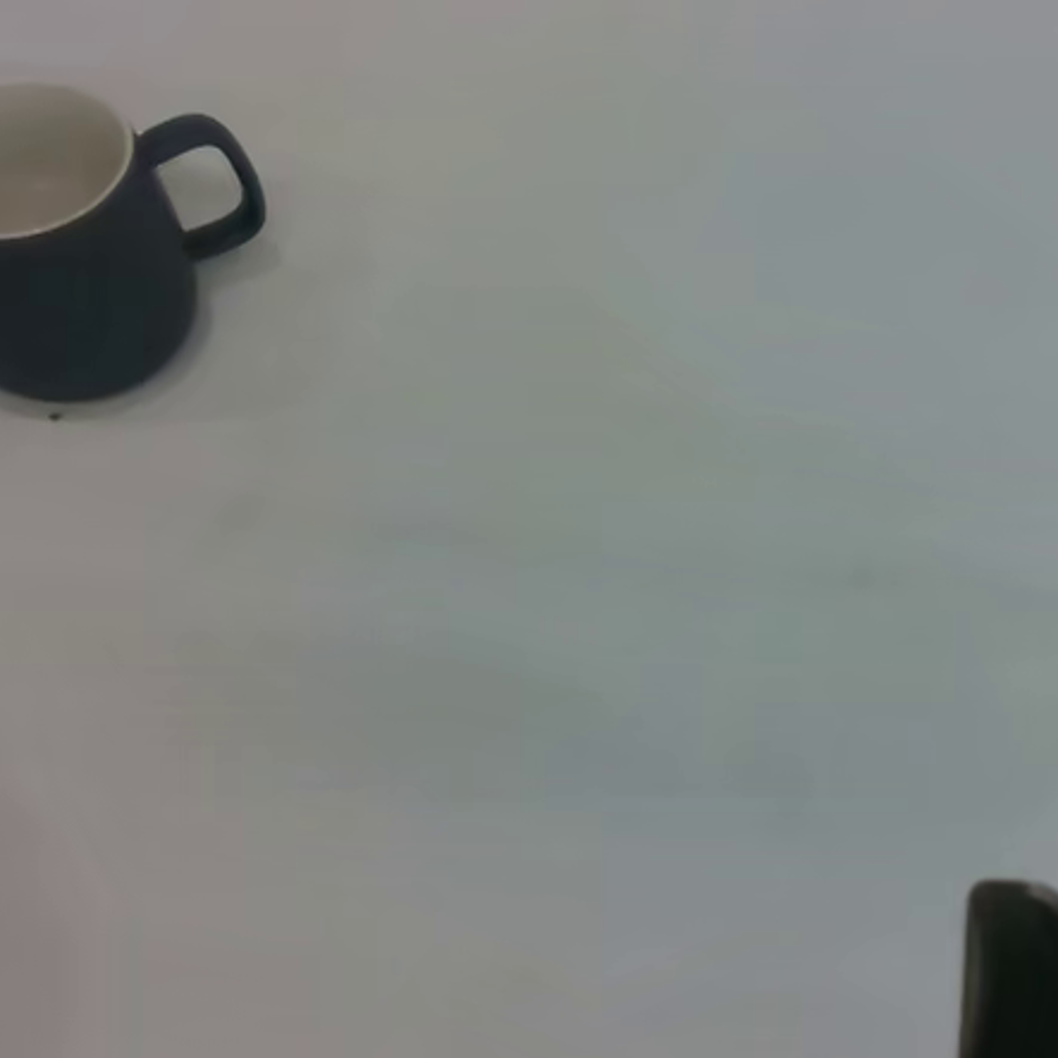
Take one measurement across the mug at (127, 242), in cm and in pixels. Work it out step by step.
Actual size ≈ 9.6 cm
Edges: (127, 125), (127, 388)
Apparent size = 388 - 125 = 263 px
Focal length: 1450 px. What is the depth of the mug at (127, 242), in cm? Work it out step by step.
Depth = focal length * actual size / apparent size = 1450 * 9.6 / 263 = 52.9 cm
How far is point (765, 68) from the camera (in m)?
0.665
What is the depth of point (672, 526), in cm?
53.7
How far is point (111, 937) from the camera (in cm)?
44.5
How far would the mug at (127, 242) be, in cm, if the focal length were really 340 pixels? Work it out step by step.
Depth = focal length * actual size / apparent size = 340 * 9.6 / 263 = 12.4 cm
